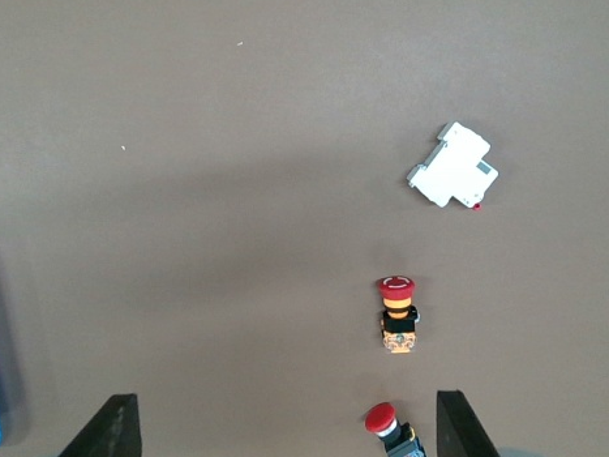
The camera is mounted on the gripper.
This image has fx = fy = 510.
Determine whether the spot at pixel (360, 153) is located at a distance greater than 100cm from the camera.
No
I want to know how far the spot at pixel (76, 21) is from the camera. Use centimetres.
52.2cm
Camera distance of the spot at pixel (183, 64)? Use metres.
0.523m
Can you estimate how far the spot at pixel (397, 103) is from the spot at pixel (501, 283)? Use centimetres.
22.5cm
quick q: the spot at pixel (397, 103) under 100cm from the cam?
Yes
